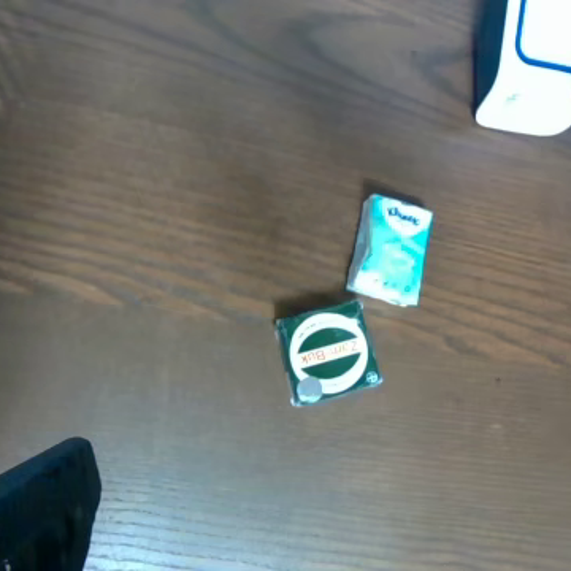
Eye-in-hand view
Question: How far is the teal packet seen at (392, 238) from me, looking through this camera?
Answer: 38.1 cm

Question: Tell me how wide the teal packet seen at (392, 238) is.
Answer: 5.3 cm

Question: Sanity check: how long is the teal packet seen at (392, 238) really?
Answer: 7.5 cm

